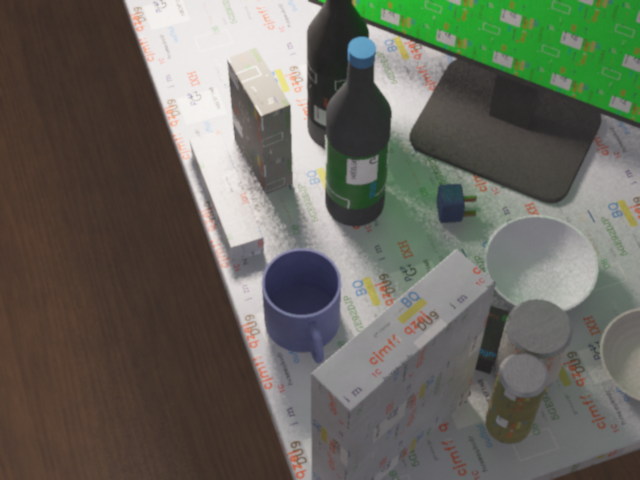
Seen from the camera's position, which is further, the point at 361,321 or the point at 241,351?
the point at 241,351

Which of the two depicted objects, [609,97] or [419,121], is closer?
[609,97]

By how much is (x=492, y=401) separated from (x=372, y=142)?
32.2 cm

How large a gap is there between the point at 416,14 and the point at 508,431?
1.723 feet

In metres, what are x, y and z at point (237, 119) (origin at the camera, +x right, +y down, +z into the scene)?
(-0.104, -0.152, 1.617)

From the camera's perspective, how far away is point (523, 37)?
5.010 feet

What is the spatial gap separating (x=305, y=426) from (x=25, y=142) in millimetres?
1335

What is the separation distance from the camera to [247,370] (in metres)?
2.33

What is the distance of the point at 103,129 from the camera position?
2617mm

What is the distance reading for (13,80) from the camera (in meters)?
2.68

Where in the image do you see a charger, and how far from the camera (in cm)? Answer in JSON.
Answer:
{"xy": [453, 203], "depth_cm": 158.0}

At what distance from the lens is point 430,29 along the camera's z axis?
62.77 inches

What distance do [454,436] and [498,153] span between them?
0.40 metres

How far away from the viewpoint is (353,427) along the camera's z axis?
1.22 meters

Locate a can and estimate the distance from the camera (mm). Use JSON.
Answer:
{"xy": [516, 397], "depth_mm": 1351}

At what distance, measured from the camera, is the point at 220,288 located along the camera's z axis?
242.3 cm

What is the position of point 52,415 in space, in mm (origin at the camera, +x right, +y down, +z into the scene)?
(-478, 313, 2286)

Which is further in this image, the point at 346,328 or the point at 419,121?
the point at 419,121

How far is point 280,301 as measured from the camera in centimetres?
155.1
